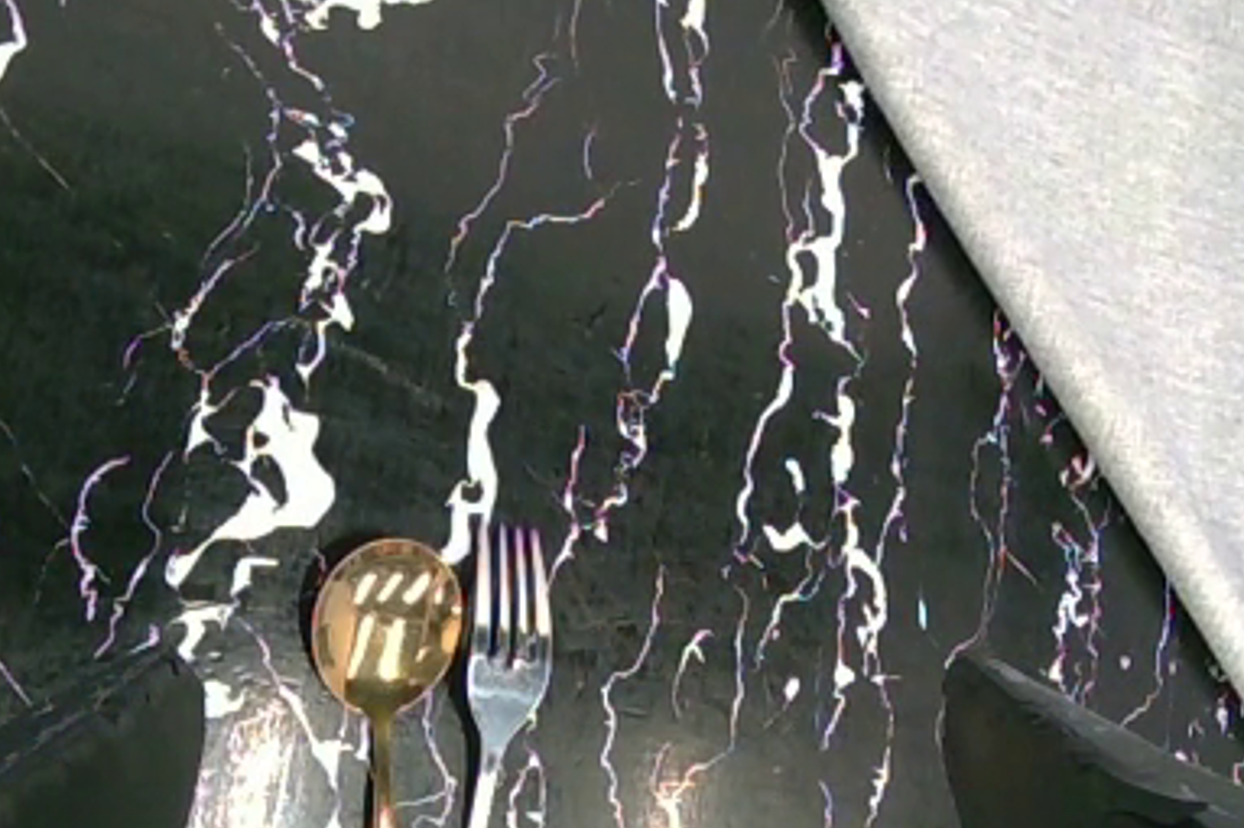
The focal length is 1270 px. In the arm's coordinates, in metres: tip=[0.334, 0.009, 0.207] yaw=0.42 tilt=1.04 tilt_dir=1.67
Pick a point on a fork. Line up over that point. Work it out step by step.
Fork: at (508, 631)
Where the gripper would land: (224, 650)
Offset right in the image ≈ 0.074 m
Offset up in the image ≈ 0.005 m
Image right, in the arm's axes = (cos(yaw), sin(yaw)) = (cos(0.42), sin(0.42)) = (0.913, 0.408)
Image up, in the arm's axes = (-sin(yaw), cos(yaw)) = (-0.408, 0.913)
Move = offset right × image right + offset up × image up = 0.074 × (0.913, 0.408) + 0.005 × (-0.408, 0.913) = (0.066, 0.035) m
Target = tip + move = (0.334, 0.009) + (0.066, 0.035) = (0.400, 0.044) m
Length of the move = √(0.066² + 0.035²) = 0.075 m
Lined up before moving (within 0.02 m)? 0.075 ≥ 0.02, so no
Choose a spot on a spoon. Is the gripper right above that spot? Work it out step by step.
Spoon: at (384, 631)
Where the gripper would land: (224, 650)
Offset right in the image ≈ 0.036 m
Offset up in the image ≈ 0.005 m
Image right, in the arm's axes = (cos(yaw), sin(yaw)) = (cos(0.42), sin(0.42)) = (0.913, 0.408)
Image up, in the arm's axes = (-sin(yaw), cos(yaw)) = (-0.408, 0.913)
Move = offset right × image right + offset up × image up = 0.036 × (0.913, 0.408) + 0.005 × (-0.408, 0.913) = (0.031, 0.019) m
Target = tip + move = (0.334, 0.009) + (0.031, 0.019) = (0.365, 0.028) m
Length of the move = √(0.031² + 0.019²) = 0.036 m
Lined up (within 0.02 m)? 0.036 ≥ 0.02, so no
